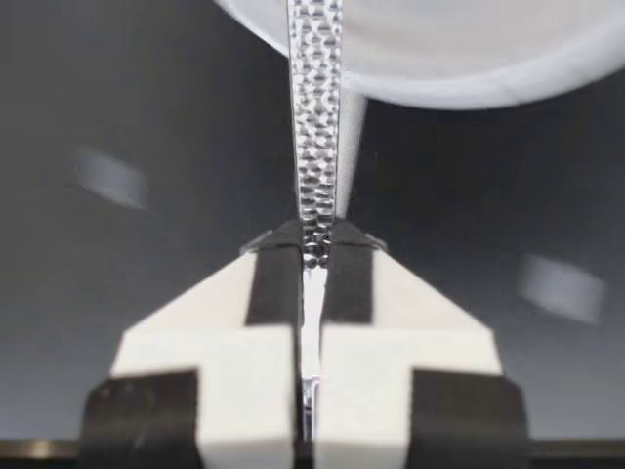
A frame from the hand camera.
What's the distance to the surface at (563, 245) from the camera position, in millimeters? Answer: 274 mm.
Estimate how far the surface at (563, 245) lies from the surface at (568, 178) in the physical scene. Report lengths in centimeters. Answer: 3.0 cm.
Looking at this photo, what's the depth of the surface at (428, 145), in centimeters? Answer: 28.1 cm.
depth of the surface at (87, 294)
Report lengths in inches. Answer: 13.0 in.
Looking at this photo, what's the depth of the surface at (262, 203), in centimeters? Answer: 30.2 cm.
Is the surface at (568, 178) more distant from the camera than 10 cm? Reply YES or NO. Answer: YES.
